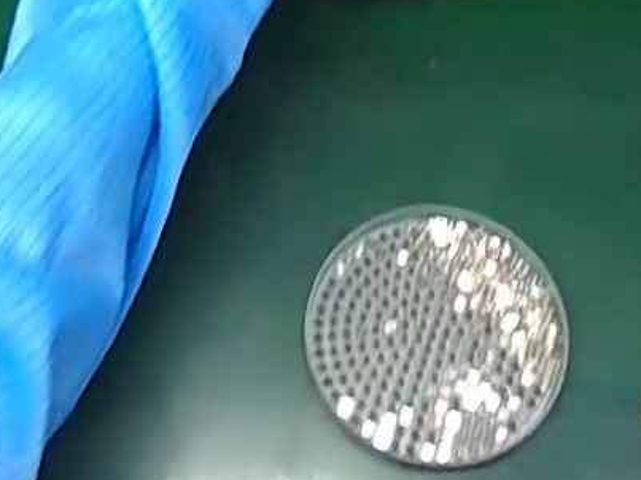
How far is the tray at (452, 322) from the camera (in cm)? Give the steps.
Endpoints: (301, 336), (569, 336)
Physical size ≈ 12.1 cm
Apparent size = 569 - 301 = 268 px
Focal length ≈ 910 px
Distance from the camera = focal length × physical size / apparent size = 910 × 12.1 / 268 = 41.1 cm
